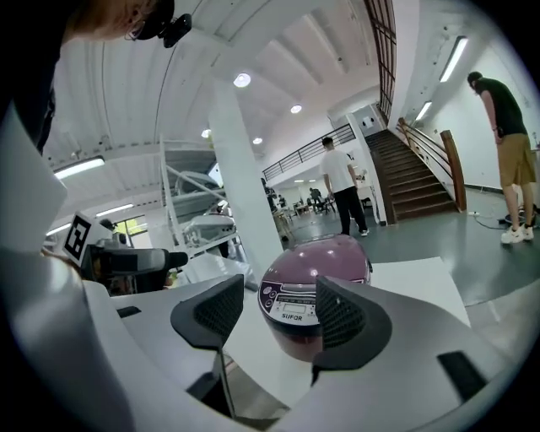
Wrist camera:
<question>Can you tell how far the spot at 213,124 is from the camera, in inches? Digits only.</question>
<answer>37.1</answer>
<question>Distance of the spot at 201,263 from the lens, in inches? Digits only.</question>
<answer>71.8</answer>
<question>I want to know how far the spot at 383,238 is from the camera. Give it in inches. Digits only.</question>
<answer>60.6</answer>
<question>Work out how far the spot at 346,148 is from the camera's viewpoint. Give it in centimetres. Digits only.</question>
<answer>494.0</answer>
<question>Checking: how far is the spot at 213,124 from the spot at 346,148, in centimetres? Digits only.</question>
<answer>585.0</answer>
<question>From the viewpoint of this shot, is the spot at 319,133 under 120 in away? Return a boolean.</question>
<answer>False</answer>
